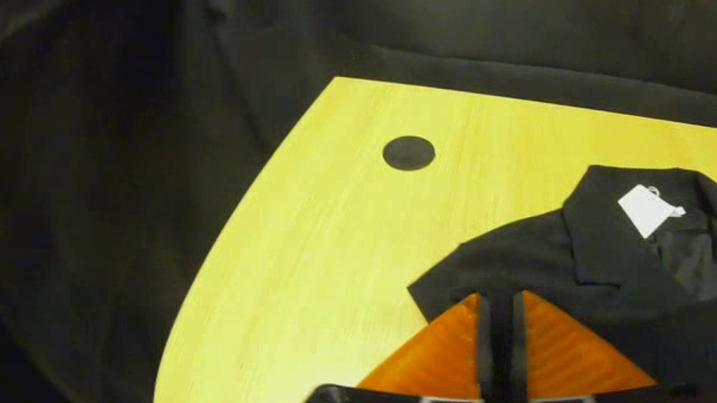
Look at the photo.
Looking at this photo, would you say the spot at <308, 317> is nearer to the camera than the spot at <666, 17>? Write 1 for yes and 0 for no.
1
Depth of the spot at <321, 1> from the viewer? (Unit: cm)
It's about 56.6 centimeters away.
How far into the scene is the spot at <594, 382>, counting from the camera? (Unit: cm)
Somewhere near 7.5 centimeters.
